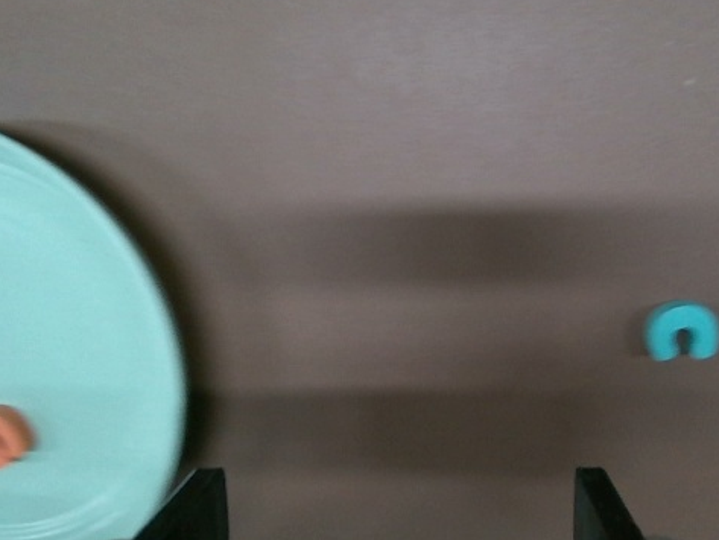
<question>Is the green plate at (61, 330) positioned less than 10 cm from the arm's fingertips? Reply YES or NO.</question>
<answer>NO.</answer>
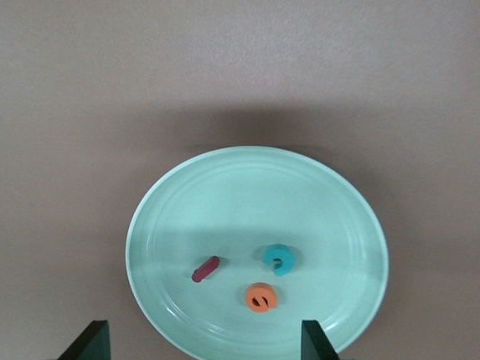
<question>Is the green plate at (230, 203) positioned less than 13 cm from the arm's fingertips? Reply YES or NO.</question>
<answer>YES.</answer>
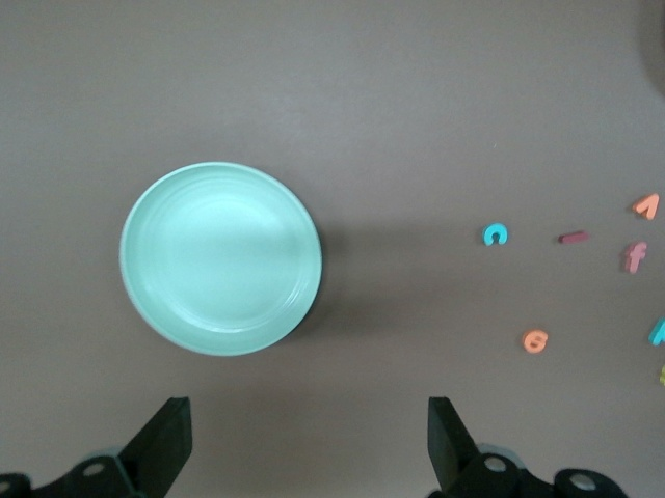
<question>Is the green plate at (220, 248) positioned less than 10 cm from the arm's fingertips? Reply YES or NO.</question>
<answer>NO.</answer>
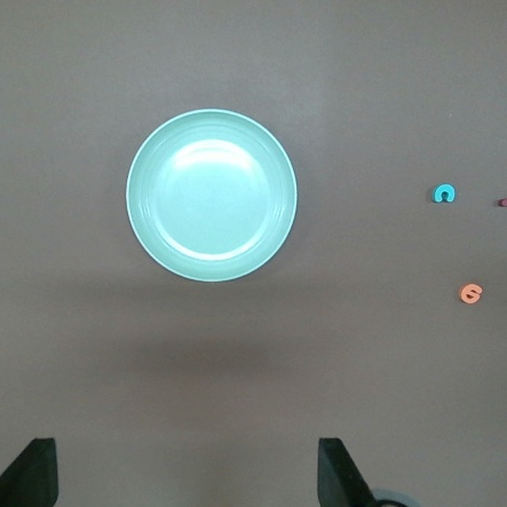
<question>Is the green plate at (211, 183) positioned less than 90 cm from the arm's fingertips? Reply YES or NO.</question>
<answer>YES.</answer>
